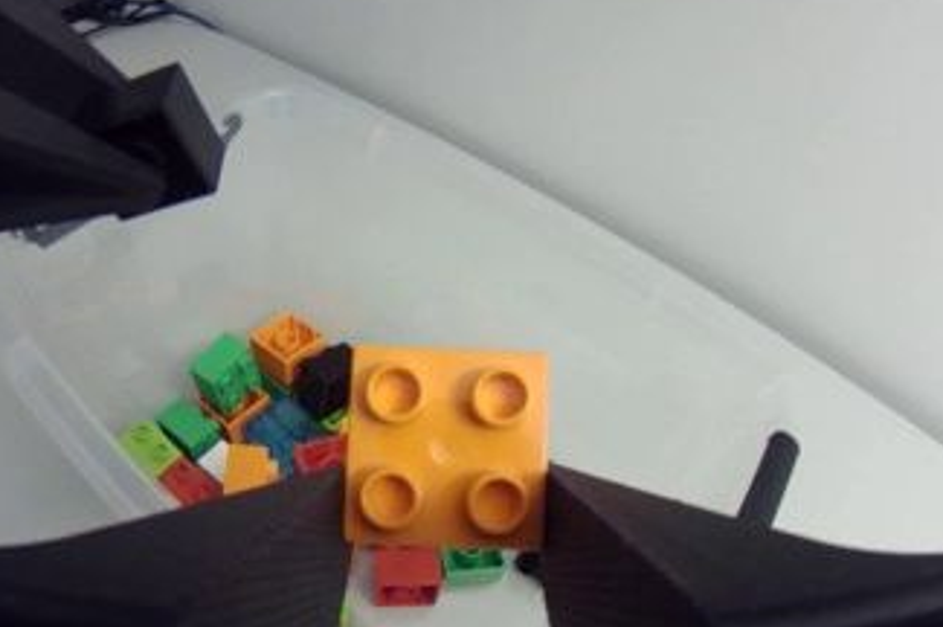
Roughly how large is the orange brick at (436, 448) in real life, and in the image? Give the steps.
True size ≈ 2.9 cm
Opposite edges: (345, 446), (545, 451)
Apparent size = √((545 − 345)² + (451 − 446)²) = 200 px
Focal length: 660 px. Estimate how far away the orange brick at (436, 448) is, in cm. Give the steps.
Distance = focal length × true size ÷ apparent size = 660 × 2.9 ÷ 200 = 9.6 cm
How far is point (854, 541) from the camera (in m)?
0.37
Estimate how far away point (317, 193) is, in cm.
33.3
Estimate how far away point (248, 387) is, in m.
0.35
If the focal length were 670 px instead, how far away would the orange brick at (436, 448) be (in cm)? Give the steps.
Distance = focal length × true size ÷ apparent size = 670 × 2.9 ÷ 200 = 9.7 cm
